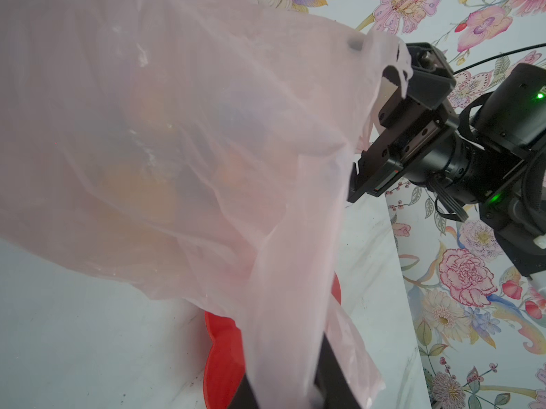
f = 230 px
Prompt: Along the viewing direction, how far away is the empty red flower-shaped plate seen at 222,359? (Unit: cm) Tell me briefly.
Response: It's 24.3 cm away.

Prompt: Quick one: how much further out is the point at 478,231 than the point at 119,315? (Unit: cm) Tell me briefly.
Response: Close to 39.3 cm.

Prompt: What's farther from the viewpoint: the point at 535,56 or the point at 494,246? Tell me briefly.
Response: The point at 494,246 is the more distant one.

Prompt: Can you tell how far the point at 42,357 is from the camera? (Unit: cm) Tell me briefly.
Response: Its depth is about 21.0 cm.

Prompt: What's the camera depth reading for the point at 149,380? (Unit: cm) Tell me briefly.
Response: I'd estimate 24.7 cm.

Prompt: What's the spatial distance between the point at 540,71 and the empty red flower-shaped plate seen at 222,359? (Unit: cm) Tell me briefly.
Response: My estimate is 36.8 cm.

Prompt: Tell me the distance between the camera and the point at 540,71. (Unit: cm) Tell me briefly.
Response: Roughly 16.4 cm.

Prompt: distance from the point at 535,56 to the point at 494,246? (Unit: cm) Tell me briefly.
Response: Close to 46.2 cm.

